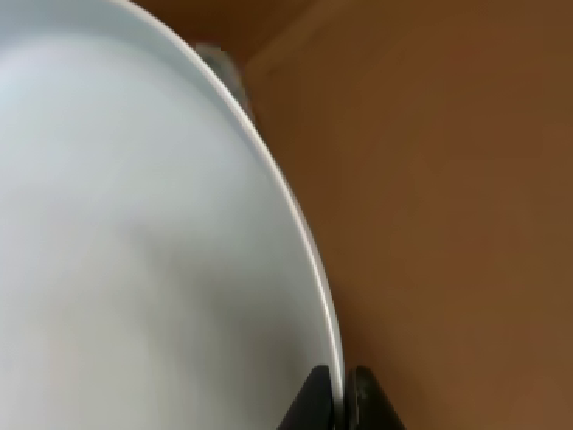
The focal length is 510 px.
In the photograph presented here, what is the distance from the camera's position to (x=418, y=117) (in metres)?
0.449

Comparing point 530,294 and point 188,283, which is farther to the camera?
point 530,294

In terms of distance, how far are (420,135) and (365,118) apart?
0.209 ft

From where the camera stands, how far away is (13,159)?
0.142m

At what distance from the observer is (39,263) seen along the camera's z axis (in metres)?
0.142

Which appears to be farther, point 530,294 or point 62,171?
point 530,294

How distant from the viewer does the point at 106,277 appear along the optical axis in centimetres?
13.3

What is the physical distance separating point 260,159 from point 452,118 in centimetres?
36.0

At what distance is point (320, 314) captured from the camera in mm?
103

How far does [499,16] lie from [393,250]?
22.6cm

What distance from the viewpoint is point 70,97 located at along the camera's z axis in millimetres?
131

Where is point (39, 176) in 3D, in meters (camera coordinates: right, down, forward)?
(-0.064, -0.010, 0.139)

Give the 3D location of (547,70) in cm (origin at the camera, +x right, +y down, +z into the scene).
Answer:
(20.1, -11.2, 36.6)

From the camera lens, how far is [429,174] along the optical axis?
0.445 metres

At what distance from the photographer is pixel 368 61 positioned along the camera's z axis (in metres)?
0.482

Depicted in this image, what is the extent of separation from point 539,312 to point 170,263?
0.353m

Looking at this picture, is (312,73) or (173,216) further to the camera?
(312,73)
